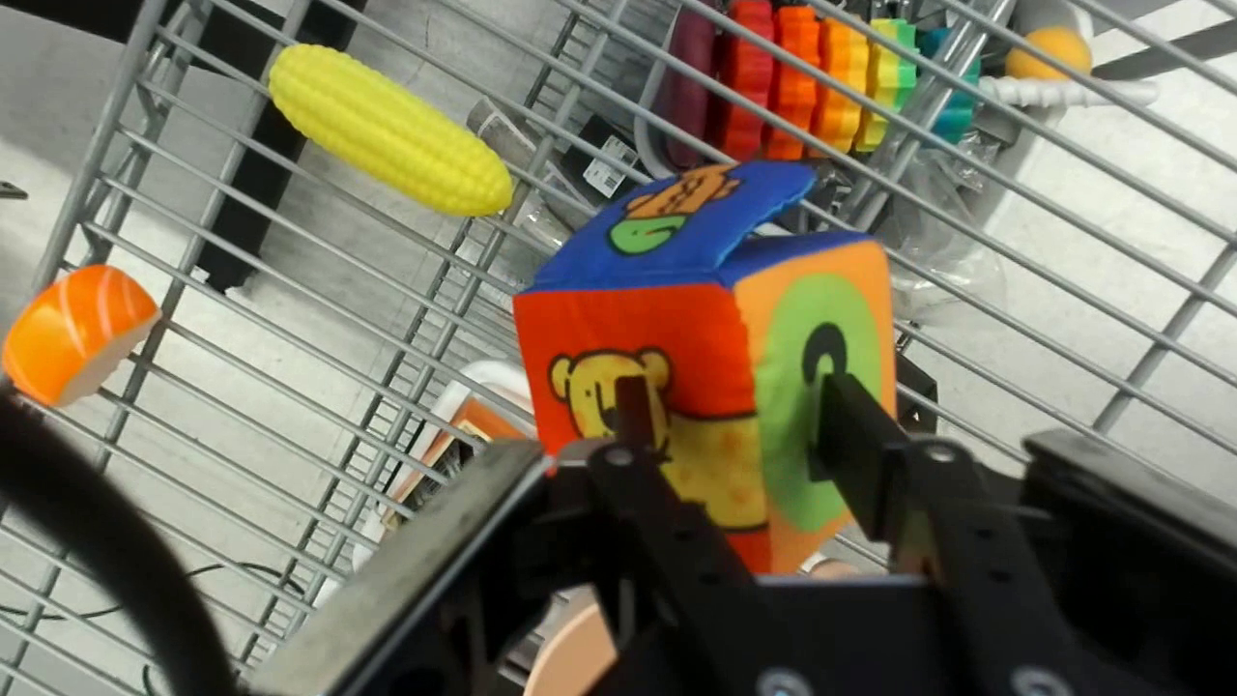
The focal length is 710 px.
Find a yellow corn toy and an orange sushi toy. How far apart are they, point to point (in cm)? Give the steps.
Yellow corn toy: at (387, 130), depth ≈ 23.5 cm
Orange sushi toy: at (80, 334), depth ≈ 25.4 cm
Difference across the image ≈ 13.4 cm
Depth difference = 25.4 - 23.5 = 1.9 cm
Total distance = √(difference across the image² + depth difference²) = √(13.4² + 1.9²) = 13.5 cm
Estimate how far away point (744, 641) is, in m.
0.076
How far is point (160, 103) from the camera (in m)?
0.286
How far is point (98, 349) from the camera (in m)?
0.257
